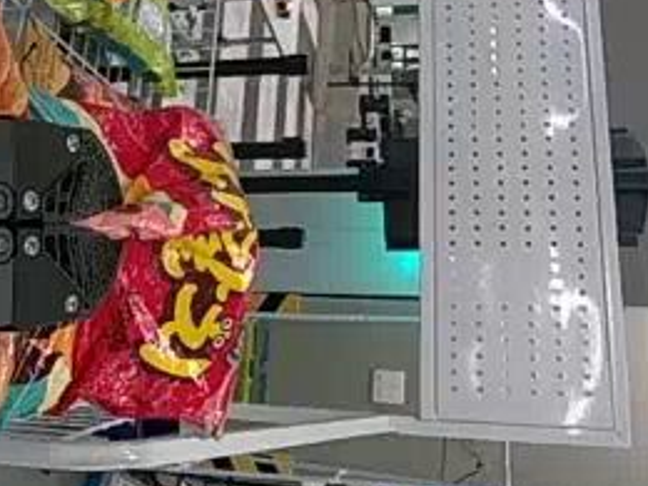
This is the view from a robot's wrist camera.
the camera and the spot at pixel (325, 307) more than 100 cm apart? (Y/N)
Y
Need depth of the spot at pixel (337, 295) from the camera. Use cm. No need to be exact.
It's about 230 cm away.
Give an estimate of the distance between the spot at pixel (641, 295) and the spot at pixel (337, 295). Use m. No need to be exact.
About 1.26 m.
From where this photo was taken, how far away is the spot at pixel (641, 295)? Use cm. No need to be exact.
228 cm, roughly.
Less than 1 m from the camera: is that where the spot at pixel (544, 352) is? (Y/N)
Y
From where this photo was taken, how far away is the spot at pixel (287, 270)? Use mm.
It's about 2343 mm away.
